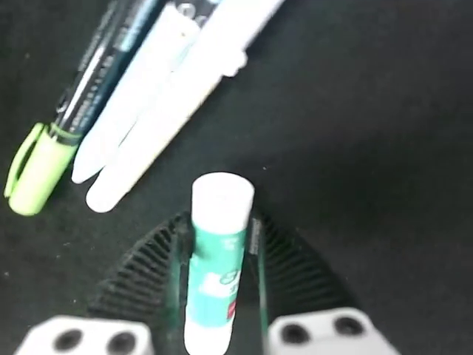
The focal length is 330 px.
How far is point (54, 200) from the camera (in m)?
0.14
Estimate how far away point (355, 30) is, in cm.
10.2
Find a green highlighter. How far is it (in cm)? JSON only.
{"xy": [41, 163], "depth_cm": 12.4}
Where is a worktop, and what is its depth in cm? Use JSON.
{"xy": [369, 148], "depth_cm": 12.1}
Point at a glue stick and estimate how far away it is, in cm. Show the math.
Location: (218, 245)
Endpoints: (189, 262), (241, 265)
Size in pixels = √((241 − 189)² + (265 − 262)²) = 52 px
Real size ≈ 2.0 cm
Distance from the camera = focal length × real size ÷ size in pixels = 330 × 2.0 ÷ 52 = 12.7 cm
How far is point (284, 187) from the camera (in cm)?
13.2
